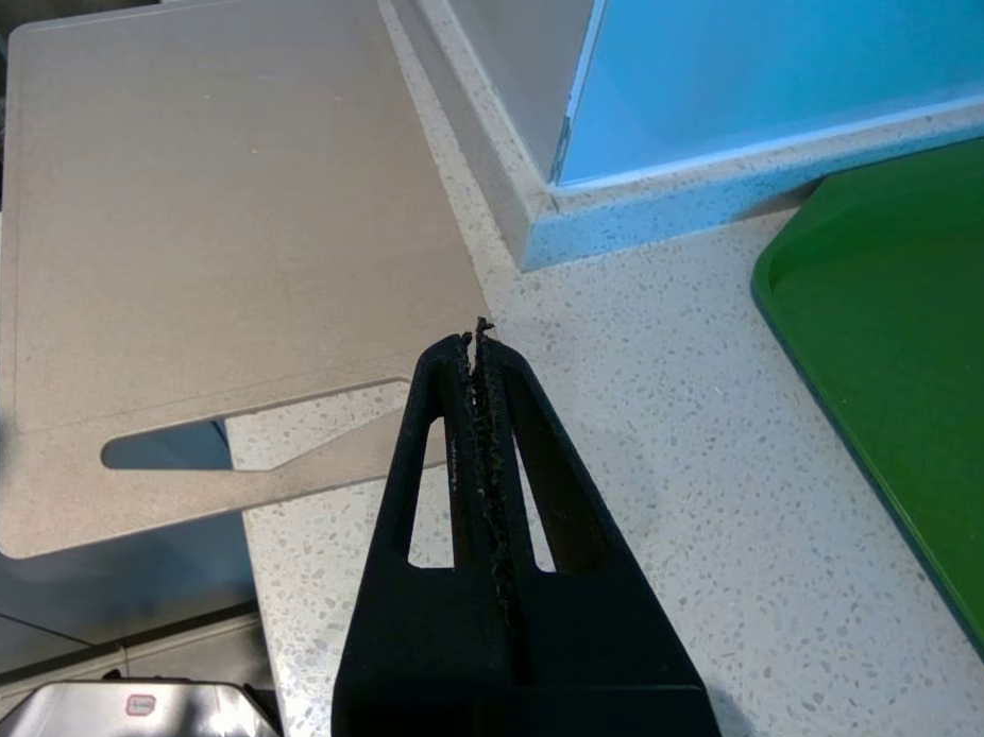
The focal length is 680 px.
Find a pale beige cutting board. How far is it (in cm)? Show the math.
Location: (239, 272)
Edges: (1, 295), (457, 227)
Size in the image = sqrt((457 - 1)^2 + (295 - 227)^2) = 461 px
Actual size ≈ 25.2 cm
Depth = focal length * actual size / size in the image = 680 * 25.2 / 461 = 37.2 cm
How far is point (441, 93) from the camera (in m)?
0.415
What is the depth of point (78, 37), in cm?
46.2
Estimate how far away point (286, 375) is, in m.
0.341
